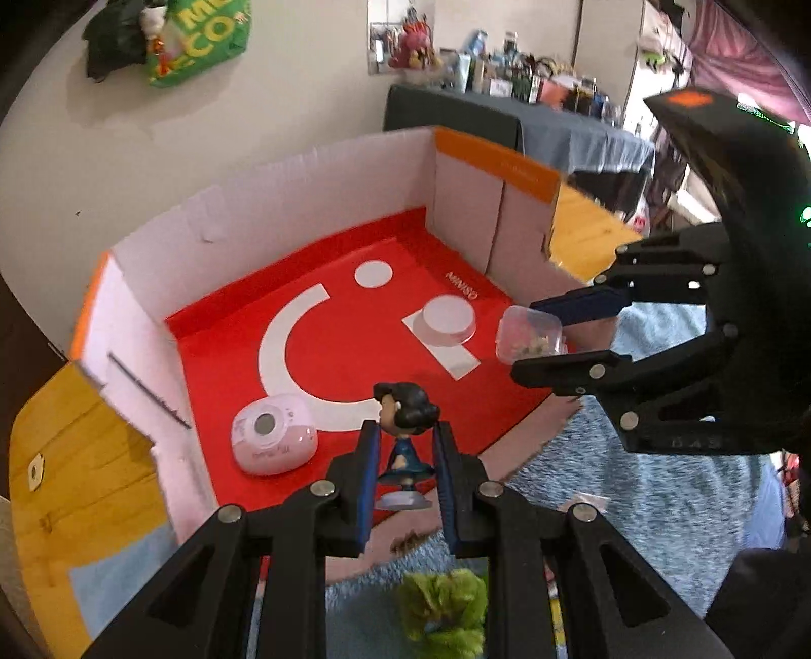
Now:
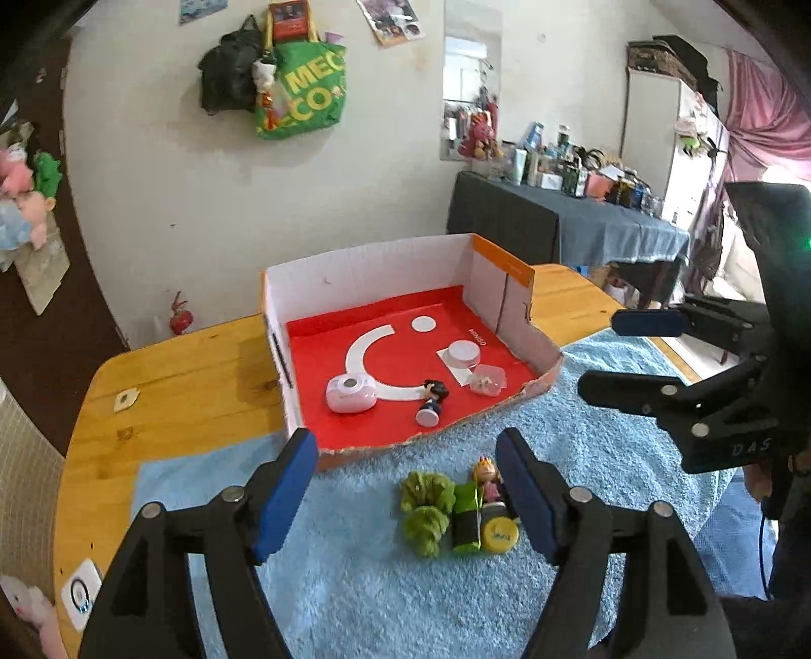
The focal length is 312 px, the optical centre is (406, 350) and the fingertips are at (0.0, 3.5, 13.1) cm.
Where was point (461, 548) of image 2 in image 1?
out of view
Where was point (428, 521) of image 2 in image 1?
[454, 654]
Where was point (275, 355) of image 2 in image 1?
[129, 393]
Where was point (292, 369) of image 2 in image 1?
[183, 396]
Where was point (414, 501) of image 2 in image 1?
[424, 624]
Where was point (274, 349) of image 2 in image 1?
[127, 383]
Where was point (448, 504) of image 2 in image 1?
[479, 614]
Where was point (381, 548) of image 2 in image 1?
out of view
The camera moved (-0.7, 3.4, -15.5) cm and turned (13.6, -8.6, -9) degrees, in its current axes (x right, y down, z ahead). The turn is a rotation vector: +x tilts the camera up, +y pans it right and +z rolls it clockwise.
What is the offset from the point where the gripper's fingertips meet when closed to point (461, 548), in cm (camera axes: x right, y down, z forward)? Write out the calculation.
Same point in image 1: out of view, so can't triangulate
Estimated depth ≈ 20.4 cm
Right of the camera ≈ 4.3 cm
Down from the camera ≈ 15.3 cm
From the fingertips = (right, down, depth) - fingertips = (4.3, 15.3, 20.4) - (0.0, 3.5, 13.1) = (4.3, 11.8, 7.3) cm
Is that point where the fingertips would close? no
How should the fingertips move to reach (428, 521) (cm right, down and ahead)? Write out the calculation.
Same point in image 1: (454, 654)
Lens distortion: too large to triangulate
Estimated depth ≈ 20.7 cm
Right of the camera ≈ 1.6 cm
Down from the camera ≈ 12.7 cm
From the fingertips = (right, down, depth) - fingertips = (1.6, 12.7, 20.7) - (0.0, 3.5, 13.1) = (1.6, 9.2, 7.6) cm
Is that point where the fingertips would close? no
